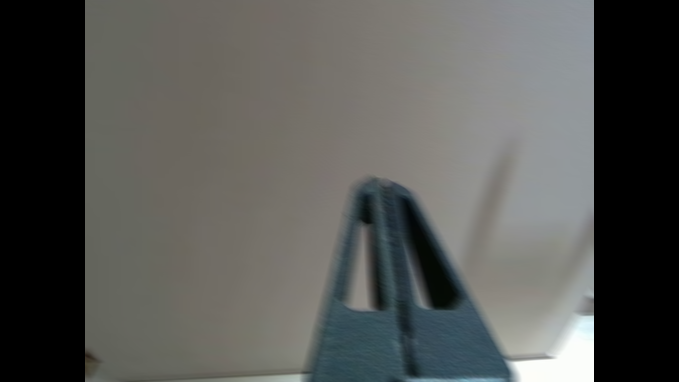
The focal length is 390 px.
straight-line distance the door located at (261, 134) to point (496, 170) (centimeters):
30
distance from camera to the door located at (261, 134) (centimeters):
47
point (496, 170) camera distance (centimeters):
51
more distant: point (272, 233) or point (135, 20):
point (272, 233)
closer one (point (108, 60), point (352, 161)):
point (108, 60)
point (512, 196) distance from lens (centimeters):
54
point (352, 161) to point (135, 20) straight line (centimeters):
27
